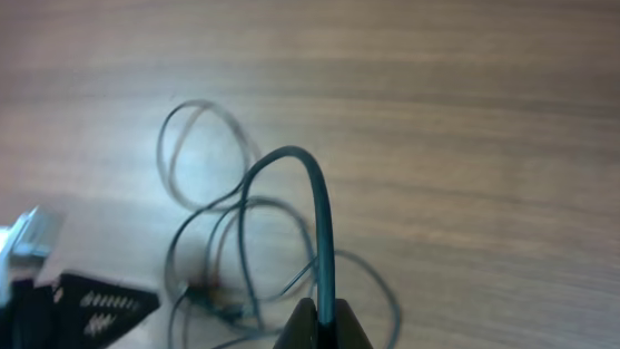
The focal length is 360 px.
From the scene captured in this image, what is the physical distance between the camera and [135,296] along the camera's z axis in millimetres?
302

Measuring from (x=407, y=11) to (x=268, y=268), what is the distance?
0.344m

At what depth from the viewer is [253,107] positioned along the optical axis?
44.9 centimetres

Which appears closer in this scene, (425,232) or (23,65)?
(425,232)

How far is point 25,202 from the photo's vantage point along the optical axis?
48.8cm

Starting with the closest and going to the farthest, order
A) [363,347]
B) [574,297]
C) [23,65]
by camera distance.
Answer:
[363,347]
[574,297]
[23,65]

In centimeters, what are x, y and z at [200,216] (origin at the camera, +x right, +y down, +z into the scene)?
(-12.7, 5.0, 42.6)

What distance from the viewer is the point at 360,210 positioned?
387 millimetres

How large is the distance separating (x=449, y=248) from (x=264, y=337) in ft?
0.693

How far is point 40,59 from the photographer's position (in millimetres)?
552

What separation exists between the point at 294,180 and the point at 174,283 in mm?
180

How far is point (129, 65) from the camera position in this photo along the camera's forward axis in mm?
511

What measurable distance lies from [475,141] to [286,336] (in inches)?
14.33

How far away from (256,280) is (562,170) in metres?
0.337

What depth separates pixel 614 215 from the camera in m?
0.330

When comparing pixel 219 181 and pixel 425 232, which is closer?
pixel 425 232

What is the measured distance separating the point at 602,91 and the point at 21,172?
2.349 feet

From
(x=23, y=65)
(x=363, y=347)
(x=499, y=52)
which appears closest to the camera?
(x=363, y=347)

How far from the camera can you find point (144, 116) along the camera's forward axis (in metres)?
0.482

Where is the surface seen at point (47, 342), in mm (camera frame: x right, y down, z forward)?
(-177, 113, 246)

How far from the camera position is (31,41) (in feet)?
1.859

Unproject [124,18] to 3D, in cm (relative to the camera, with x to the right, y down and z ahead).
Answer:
(-26.9, -22.6, 53.7)

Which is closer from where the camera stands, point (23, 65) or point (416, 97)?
point (416, 97)
